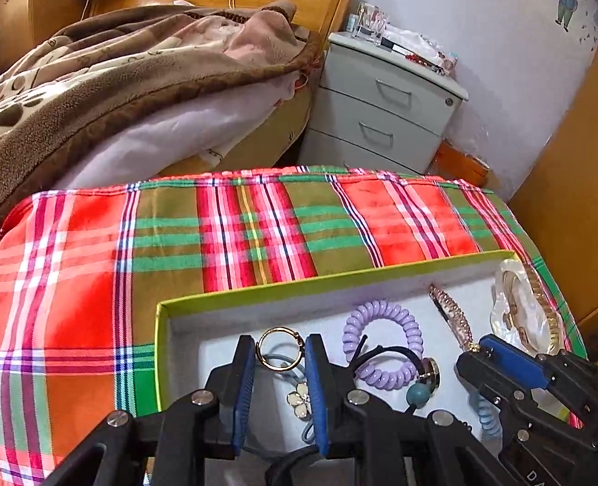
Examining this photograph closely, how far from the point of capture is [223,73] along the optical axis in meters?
0.382

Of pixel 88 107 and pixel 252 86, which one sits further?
pixel 252 86

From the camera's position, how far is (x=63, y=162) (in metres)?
0.216

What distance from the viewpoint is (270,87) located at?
0.485 m

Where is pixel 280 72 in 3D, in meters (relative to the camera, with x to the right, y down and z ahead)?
(-0.028, -0.319, 0.457)

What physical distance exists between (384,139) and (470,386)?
0.741 meters

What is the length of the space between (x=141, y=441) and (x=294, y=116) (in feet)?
2.522

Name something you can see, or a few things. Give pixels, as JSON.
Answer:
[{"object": "gold ring", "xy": [276, 348]}]

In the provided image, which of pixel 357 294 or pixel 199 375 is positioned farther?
pixel 357 294

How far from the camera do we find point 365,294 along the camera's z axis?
15.3 centimetres

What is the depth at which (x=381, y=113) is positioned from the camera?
706 millimetres

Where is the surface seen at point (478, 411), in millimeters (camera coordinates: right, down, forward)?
(120, 104, 130)

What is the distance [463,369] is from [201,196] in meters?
0.209

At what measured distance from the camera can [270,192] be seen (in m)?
0.207

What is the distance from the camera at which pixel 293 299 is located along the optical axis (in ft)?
0.436

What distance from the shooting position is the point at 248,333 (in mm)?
133

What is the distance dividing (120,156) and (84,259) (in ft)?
0.631

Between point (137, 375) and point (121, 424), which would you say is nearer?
point (121, 424)
